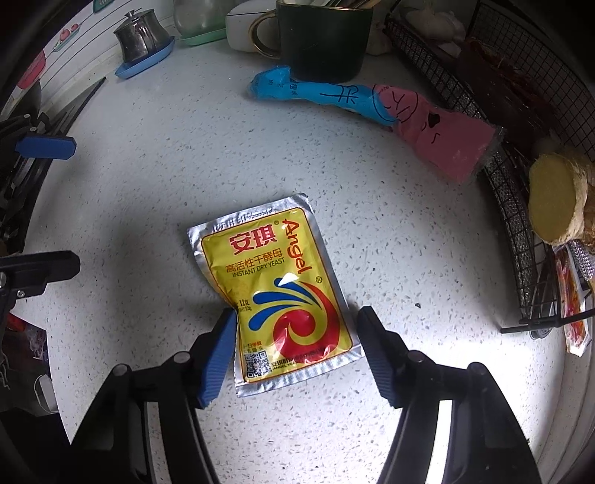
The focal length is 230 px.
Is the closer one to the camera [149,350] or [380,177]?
[149,350]

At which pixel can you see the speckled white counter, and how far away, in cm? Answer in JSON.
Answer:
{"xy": [149, 186], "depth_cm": 14.3}

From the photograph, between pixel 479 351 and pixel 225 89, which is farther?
pixel 225 89

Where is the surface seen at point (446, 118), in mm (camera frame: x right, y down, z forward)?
(111, -102, 122)

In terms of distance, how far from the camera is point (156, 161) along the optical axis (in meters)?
0.150

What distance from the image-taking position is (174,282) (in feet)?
0.400

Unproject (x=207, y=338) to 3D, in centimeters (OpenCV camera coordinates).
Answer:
(-4.0, 3.7, 8.8)

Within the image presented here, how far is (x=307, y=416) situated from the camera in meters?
0.100

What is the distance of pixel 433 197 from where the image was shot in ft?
0.448

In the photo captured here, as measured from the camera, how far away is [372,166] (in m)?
0.143

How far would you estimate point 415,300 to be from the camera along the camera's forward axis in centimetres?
11.7

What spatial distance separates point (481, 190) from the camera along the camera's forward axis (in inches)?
5.50

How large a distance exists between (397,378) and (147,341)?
0.138m

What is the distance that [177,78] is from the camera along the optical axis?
0.195 meters

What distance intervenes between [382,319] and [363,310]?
18mm

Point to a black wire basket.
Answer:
[517,209]

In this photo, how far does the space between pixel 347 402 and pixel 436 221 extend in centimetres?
12.4

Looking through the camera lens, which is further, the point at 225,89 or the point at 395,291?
the point at 225,89

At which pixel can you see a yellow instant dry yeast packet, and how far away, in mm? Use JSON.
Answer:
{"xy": [283, 283], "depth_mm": 119}

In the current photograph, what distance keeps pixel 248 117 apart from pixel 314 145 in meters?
0.064
